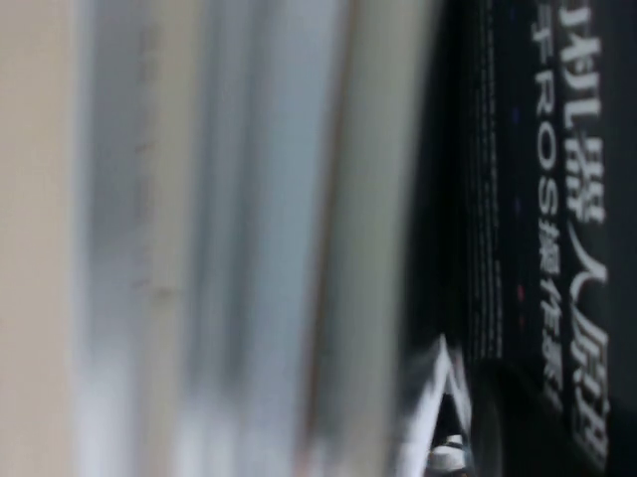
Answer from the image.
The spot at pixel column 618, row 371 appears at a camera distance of 3 inches.
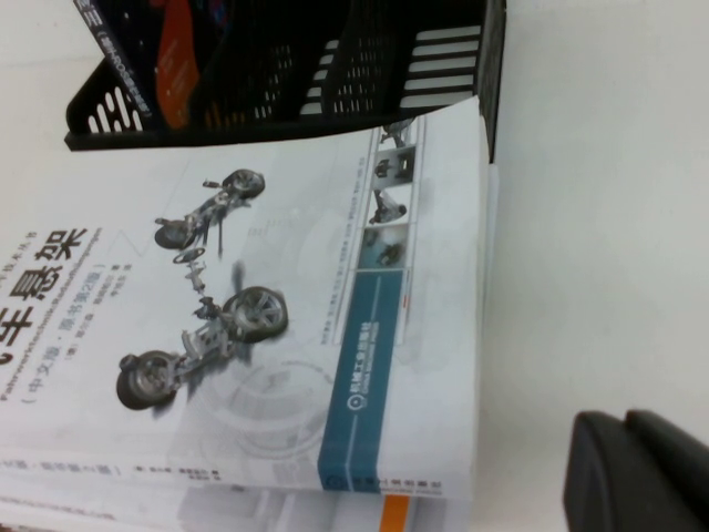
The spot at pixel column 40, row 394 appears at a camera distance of 11 inches.
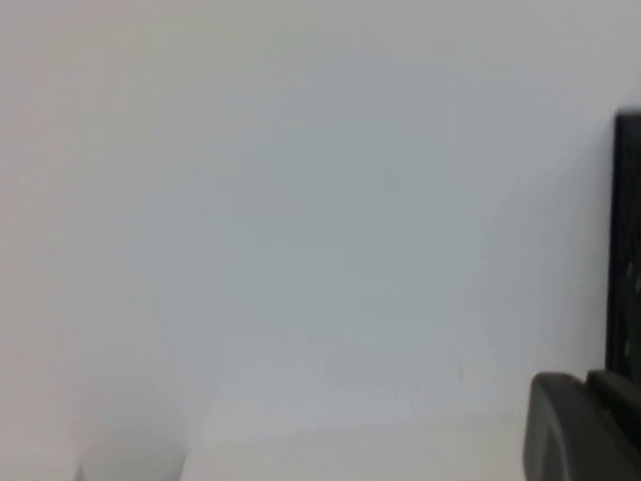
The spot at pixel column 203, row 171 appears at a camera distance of 20 inches.
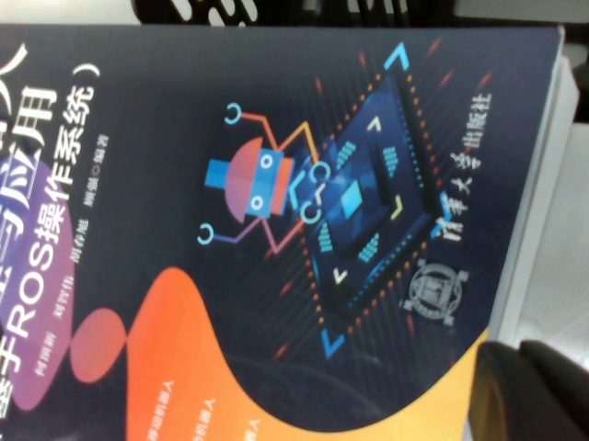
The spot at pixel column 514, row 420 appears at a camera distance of 3 inches.
